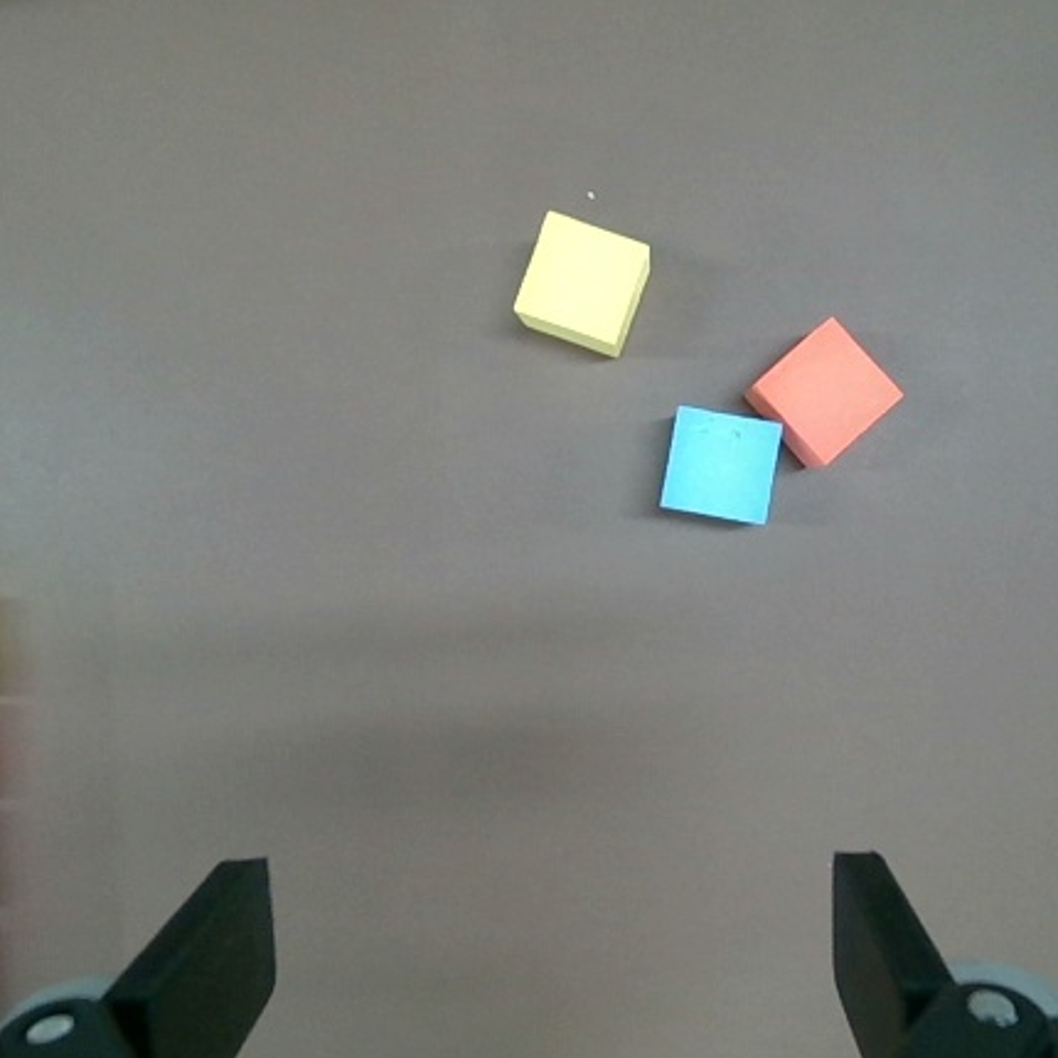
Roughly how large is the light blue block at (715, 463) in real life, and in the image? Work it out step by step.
Real size ≈ 5.9 cm
Opposite edges: (671, 456), (772, 474)
Size in the image = √((772 − 671)² + (474 − 456)²) = 103 px
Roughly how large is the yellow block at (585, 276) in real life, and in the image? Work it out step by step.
Real size ≈ 6.5 cm
Opposite edges: (564, 338), (602, 229)
Size in the image = √((602 − 564)² + (338 − 229)²) = 115 px
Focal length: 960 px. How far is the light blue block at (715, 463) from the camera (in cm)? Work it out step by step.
Distance = focal length × real size / size in the image = 960 × 5.9 / 103 = 55.0 cm
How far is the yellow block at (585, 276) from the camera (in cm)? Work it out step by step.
Distance = focal length × real size / size in the image = 960 × 6.5 / 115 = 54.3 cm
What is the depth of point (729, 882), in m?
0.610
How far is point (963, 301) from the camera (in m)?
0.593
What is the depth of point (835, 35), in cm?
59.2
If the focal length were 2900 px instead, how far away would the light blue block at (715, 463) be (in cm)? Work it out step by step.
Distance = focal length × real size / size in the image = 2900 × 5.9 / 103 = 166.1 cm
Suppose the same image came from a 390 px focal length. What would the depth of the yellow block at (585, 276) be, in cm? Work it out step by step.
Distance = focal length × real size / size in the image = 390 × 6.5 / 115 = 22.0 cm
